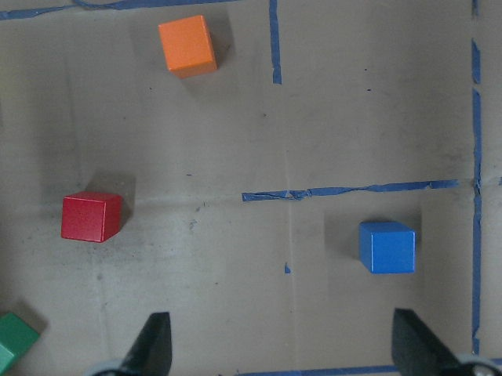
Scanning the image left to right, which of the red block at <91, 213> or the blue block at <386, 242> would the arm reach last?
=> the blue block
Would moving the gripper leftward in the image take it from the red block at <91, 213> toward the blue block at <386, 242>?
=> no
